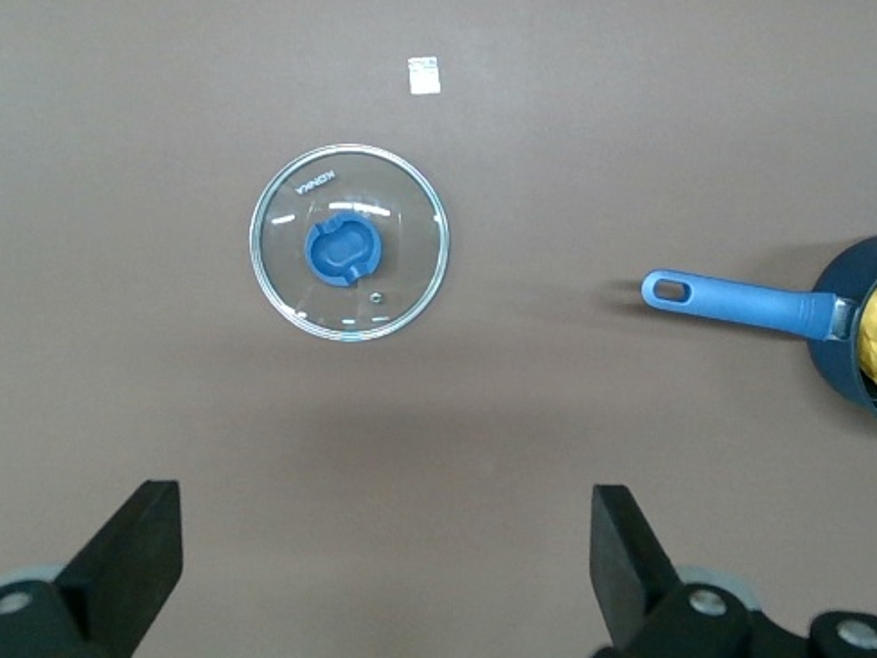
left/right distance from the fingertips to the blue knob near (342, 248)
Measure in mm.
About 64 mm left, I think.
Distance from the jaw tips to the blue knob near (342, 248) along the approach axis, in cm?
40.2 cm more.
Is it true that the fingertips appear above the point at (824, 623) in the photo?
Yes.
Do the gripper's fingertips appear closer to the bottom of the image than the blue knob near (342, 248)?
Yes.
